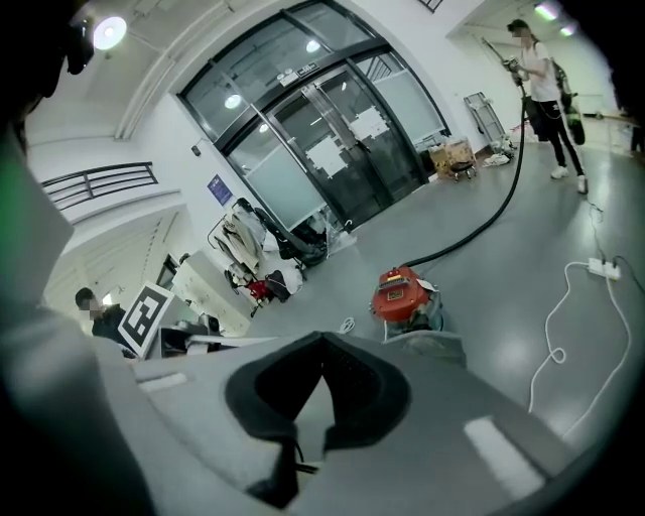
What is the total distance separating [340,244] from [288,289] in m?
1.026

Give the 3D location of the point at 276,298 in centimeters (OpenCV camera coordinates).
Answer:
(-71.7, 68.3, 245.0)

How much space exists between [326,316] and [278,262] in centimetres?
121.0

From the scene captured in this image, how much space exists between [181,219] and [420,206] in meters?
4.011

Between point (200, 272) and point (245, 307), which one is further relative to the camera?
point (245, 307)

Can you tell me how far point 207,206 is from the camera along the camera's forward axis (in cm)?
220.7

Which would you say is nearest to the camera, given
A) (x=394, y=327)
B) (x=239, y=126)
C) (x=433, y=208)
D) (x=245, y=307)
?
(x=394, y=327)

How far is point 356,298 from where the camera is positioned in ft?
4.344

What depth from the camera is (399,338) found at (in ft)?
1.493

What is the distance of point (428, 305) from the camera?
509mm

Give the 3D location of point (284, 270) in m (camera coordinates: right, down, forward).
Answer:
(-0.535, 0.199, 2.287)

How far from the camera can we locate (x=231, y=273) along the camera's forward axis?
2339mm

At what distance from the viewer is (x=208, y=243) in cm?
248.6

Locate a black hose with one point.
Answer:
(489, 224)

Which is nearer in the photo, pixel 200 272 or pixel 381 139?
pixel 381 139

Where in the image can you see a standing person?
(538, 86)

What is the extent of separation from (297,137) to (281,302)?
2.573 m

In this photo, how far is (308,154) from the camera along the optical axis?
85.40 inches

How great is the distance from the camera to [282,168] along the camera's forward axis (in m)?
2.271
